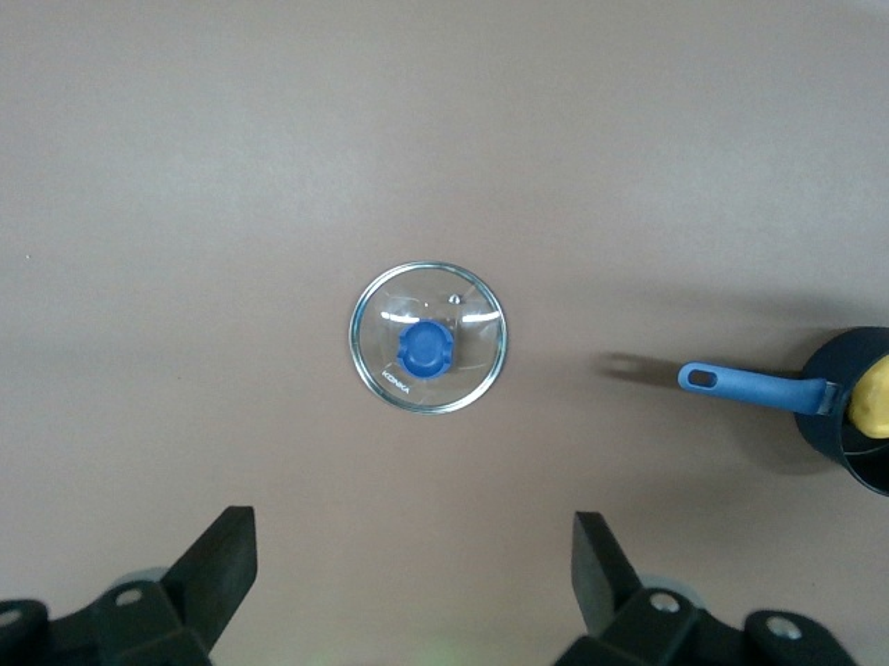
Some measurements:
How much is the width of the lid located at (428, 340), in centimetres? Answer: 17.2
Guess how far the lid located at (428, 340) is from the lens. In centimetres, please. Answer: 54.5
